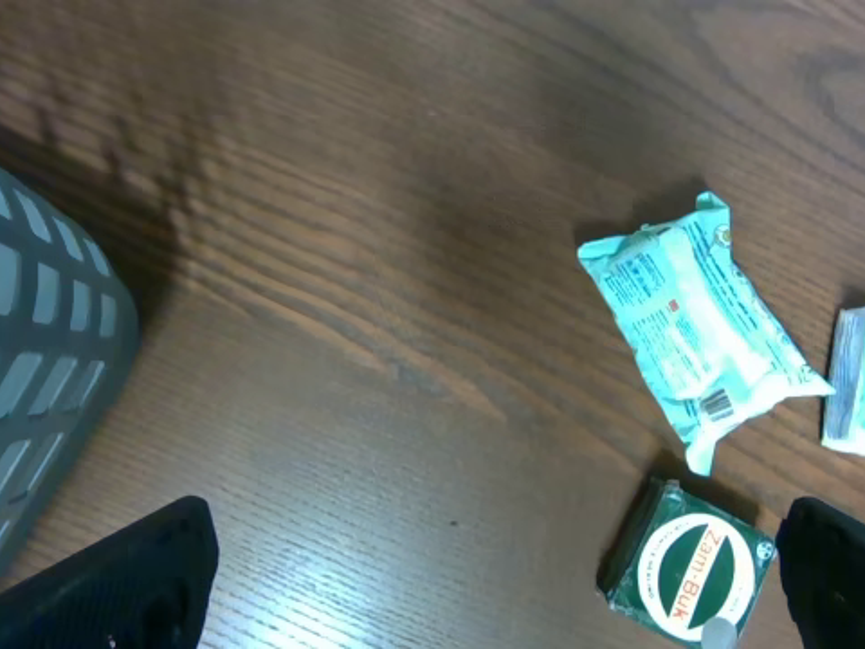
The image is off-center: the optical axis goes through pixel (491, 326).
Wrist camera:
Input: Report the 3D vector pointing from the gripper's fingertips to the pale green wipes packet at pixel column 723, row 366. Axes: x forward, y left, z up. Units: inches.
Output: (6.9, -4.2, 0.6)
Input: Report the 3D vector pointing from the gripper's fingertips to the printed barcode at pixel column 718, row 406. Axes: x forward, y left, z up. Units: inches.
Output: (6.9, -4.1, -0.2)
